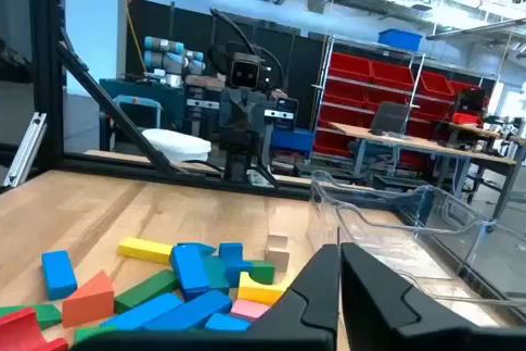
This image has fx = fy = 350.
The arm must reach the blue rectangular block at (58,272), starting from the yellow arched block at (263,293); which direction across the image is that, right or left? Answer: left
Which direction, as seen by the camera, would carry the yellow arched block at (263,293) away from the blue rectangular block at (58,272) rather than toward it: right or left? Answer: right
